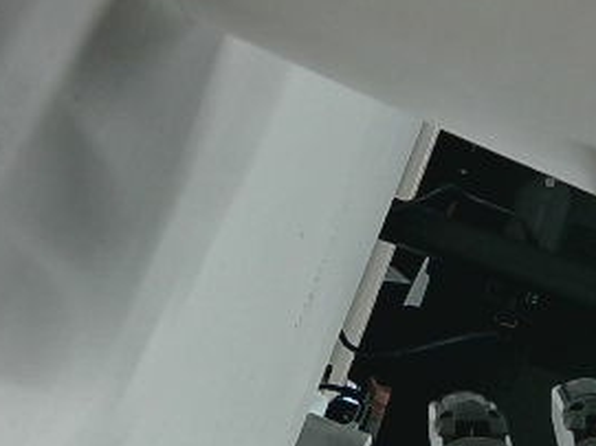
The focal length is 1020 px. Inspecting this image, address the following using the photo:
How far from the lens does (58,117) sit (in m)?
0.196

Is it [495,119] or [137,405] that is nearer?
[495,119]

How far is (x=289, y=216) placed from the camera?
1.283 ft

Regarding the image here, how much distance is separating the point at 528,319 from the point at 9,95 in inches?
26.17

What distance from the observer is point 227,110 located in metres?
0.285

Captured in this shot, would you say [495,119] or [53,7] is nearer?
[53,7]

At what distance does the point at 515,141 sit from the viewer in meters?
0.205

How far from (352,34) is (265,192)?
0.484ft

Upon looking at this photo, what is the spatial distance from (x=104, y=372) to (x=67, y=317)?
0.122 ft

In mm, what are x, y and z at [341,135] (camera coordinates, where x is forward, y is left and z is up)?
(432, -19, 37)

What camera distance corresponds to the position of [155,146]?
0.800 ft

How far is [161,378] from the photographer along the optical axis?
31.0cm

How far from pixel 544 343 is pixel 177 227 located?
0.563 meters

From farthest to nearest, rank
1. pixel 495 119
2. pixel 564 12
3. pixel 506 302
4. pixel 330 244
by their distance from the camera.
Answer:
1. pixel 506 302
2. pixel 330 244
3. pixel 495 119
4. pixel 564 12

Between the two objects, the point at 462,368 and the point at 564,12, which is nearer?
the point at 564,12

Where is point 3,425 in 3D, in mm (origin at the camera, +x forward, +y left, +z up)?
(218, 61, -42)

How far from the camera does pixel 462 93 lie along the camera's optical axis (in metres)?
0.199

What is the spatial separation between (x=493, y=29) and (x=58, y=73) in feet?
0.262

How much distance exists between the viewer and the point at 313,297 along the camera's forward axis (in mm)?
489

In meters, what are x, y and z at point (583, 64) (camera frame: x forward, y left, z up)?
(0.180, -0.051, 0.029)

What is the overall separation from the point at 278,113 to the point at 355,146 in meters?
0.135

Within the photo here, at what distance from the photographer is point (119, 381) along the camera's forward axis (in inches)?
10.83

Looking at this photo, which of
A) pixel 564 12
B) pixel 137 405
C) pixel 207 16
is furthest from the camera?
pixel 137 405
